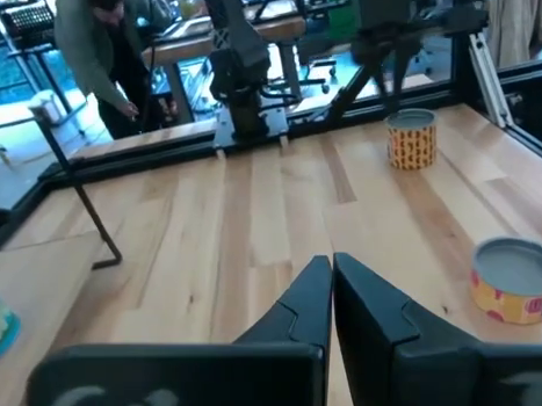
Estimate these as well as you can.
Operator: Looking at this photo, what's the depth of pixel (170, 313)?
Robot: 14.3 inches
Operator: How far is pixel (159, 297) located from pixel (298, 147)?
Robot: 12.6 inches
Operator: How far back from the lens is pixel (5, 178)?
Robot: 119.2 inches
Operator: Could you tell me how far apart pixel (23, 9) and pixel (125, 305) really are?
Robot: 156.5 inches
Operator: Along the viewing direction, how far away is pixel (23, 9)?
Robot: 131.8 inches
